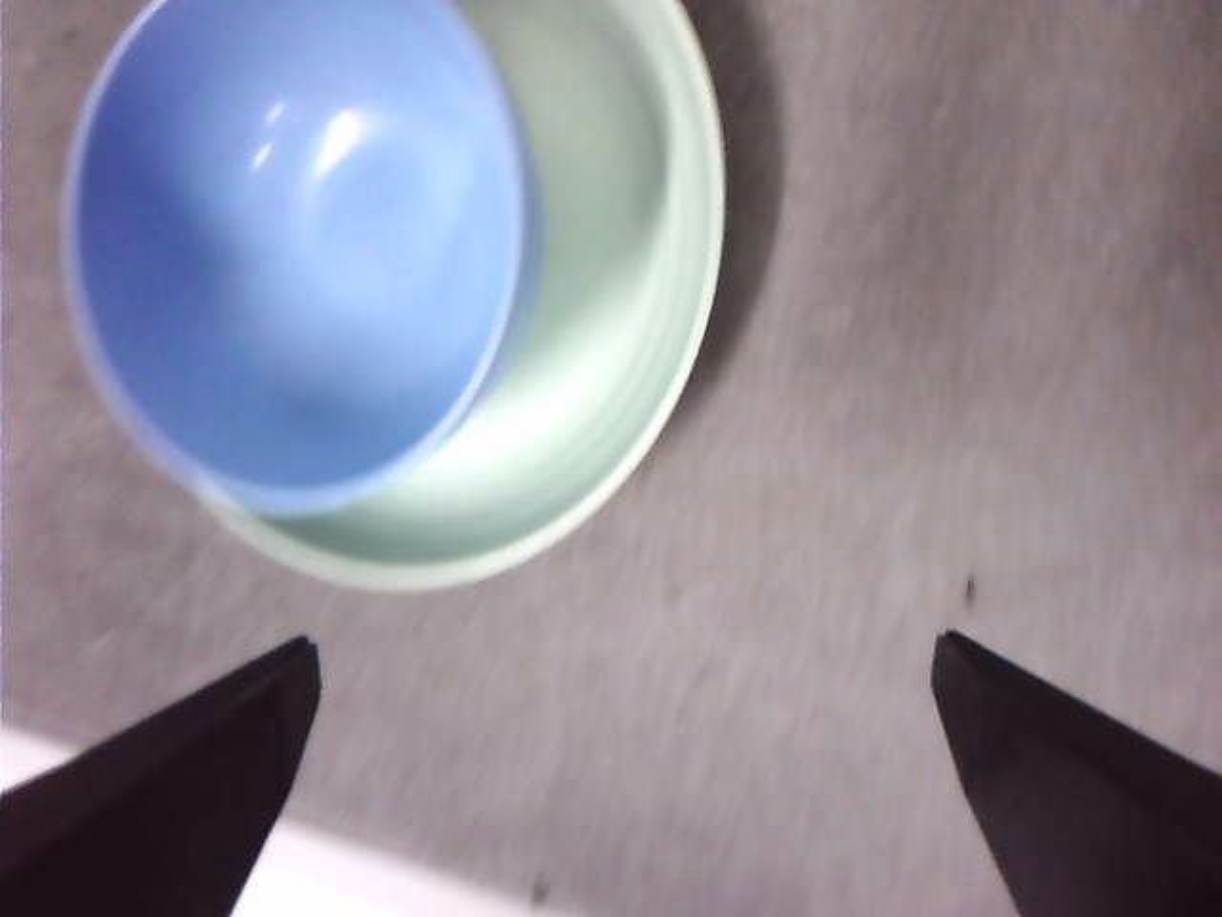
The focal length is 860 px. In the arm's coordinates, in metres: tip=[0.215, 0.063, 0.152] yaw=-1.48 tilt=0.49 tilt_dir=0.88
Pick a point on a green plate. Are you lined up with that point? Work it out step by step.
Green plate: pixel (611, 247)
Spot straight below the gripper: (789, 547)
Error right in the image: about -0.053 m
Error up in the image: about 0.087 m
Image right, in the arm's axes = (cos(yaw), sin(yaw)) = (cos(-1.48), sin(-1.48)) = (0.091, -0.996)
Image up, in the arm's axes = (-sin(yaw), cos(yaw)) = (0.996, 0.091)
Move = error right * image right + error up * image up = -0.053 * (0.091, -0.996) + 0.087 * (0.996, 0.091) = (0.082, 0.061) m
Target = tip + move = (0.215, 0.063) + (0.082, 0.061) = (0.297, 0.124) m
Distance to move = sqrt(0.082^2 + 0.061^2) = 0.102 m
Lined up (within 0.02 m)? 0.102 >= 0.02, so no
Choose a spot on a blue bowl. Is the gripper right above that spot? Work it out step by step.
Blue bowl: pixel (296, 247)
Spot straight below the gripper: (789, 547)
Error right in the image: about -0.159 m
Error up in the image: about 0.091 m
Image right, in the arm's axes = (cos(yaw), sin(yaw)) = (cos(-1.48), sin(-1.48)) = (0.091, -0.996)
Image up, in the arm's axes = (-sin(yaw), cos(yaw)) = (0.996, 0.091)
Move = error right * image right + error up * image up = -0.159 * (0.091, -0.996) + 0.091 * (0.996, 0.091) = (0.076, 0.167) m
Target = tip + move = (0.215, 0.063) + (0.076, 0.167) = (0.291, 0.230) m
Distance to move = sqrt(0.076^2 + 0.167^2) = 0.183 m
Lined up (within 0.02 m)? 0.183 >= 0.02, so no
